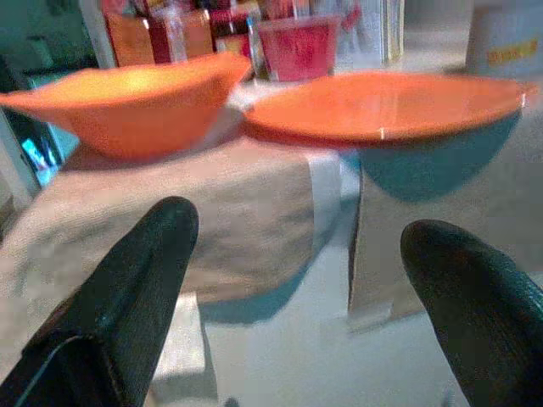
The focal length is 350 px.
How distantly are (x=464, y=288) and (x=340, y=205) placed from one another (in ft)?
0.650

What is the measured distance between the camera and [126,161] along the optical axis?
10.63 inches

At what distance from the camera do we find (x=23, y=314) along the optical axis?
211 mm

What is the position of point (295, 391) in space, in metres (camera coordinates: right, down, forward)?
(0.021, 0.215, 0.385)

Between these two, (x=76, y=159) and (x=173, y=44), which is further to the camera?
(x=173, y=44)

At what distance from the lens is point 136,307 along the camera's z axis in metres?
0.063

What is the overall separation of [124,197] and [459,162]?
26.7 cm

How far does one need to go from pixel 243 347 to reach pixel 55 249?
193 millimetres

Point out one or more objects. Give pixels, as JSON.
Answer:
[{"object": "orange plate", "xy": [387, 104]}]

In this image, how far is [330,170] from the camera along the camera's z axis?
0.253 meters

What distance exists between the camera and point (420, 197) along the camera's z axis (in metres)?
0.294

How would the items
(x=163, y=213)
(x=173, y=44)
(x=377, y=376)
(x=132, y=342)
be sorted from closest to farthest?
(x=132, y=342) → (x=163, y=213) → (x=377, y=376) → (x=173, y=44)

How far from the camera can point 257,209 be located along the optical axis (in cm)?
24.4

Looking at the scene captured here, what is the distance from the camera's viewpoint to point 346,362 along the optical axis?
38.8 centimetres

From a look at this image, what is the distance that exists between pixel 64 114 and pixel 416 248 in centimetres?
21.3

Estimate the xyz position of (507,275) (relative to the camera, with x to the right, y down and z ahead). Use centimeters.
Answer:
(4.4, 1.4, 6.5)

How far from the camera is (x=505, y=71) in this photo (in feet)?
1.241

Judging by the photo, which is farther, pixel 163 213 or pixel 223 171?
pixel 223 171
